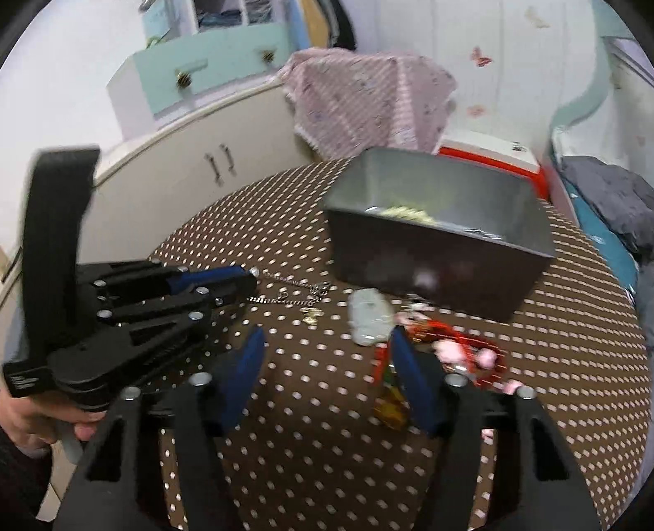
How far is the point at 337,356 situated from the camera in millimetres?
153

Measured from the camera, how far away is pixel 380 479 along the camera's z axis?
9.8 cm

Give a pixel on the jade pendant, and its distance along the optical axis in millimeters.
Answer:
(369,317), 162 millimeters

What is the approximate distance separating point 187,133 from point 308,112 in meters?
0.536

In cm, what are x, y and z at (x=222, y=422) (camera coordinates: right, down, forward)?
(-3.0, 4.5, 5.9)

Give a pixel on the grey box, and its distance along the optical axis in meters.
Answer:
(435, 253), 0.137 meters

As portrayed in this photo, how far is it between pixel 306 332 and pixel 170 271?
10.2cm

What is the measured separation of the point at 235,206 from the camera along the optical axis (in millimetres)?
284

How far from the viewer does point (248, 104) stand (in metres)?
0.737

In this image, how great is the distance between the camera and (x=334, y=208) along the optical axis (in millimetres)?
145

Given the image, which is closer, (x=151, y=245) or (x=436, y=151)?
(x=151, y=245)

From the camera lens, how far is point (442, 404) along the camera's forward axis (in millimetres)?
66

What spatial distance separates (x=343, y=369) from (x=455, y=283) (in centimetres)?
8.7

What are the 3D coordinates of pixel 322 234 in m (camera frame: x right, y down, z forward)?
(-0.004, -0.028, 0.230)

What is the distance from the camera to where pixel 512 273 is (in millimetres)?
118

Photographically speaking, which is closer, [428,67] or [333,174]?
[333,174]

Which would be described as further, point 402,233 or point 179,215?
point 179,215

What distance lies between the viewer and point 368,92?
0.770 m

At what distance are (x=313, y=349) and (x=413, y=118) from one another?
0.871m
